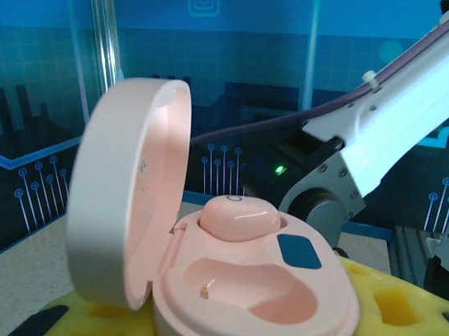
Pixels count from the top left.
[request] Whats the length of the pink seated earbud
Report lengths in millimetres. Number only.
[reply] 21
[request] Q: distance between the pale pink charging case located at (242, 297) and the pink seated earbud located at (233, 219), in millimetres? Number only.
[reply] 21
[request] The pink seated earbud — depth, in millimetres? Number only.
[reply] 79
